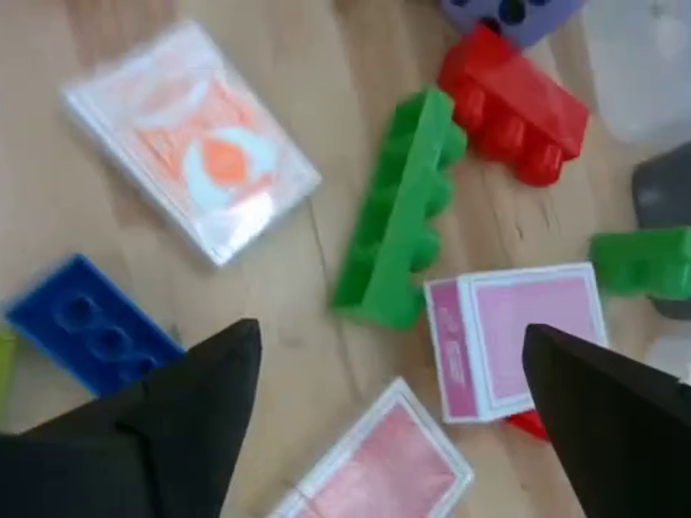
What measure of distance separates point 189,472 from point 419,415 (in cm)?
16.9

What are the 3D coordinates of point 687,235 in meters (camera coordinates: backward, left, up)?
(-0.269, -0.199, 0.014)

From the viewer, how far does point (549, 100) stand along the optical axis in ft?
0.931

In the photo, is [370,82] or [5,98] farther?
[370,82]

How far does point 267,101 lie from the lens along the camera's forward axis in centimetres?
23.8

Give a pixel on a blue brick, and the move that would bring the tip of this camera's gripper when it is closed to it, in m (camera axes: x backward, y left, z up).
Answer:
(91, 324), offset (-0.063, 0.105, -0.005)

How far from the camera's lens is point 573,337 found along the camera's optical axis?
0.095 metres

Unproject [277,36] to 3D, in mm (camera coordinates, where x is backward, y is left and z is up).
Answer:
(-246, 36, 117)

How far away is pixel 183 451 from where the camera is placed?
6.9 cm

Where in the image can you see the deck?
[190,137]

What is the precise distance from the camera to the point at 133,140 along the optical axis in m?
0.189

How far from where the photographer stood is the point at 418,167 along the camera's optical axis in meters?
0.235

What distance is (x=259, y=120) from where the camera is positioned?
0.214m

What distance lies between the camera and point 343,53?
26.3 centimetres

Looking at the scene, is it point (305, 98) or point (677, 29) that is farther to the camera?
point (677, 29)

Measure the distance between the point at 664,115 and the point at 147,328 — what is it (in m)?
0.347

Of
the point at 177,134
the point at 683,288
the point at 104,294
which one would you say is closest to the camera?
the point at 104,294

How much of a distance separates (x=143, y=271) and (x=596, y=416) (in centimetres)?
17.8

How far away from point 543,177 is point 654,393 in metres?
0.242

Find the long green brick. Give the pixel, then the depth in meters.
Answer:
(392, 202), 0.228 meters
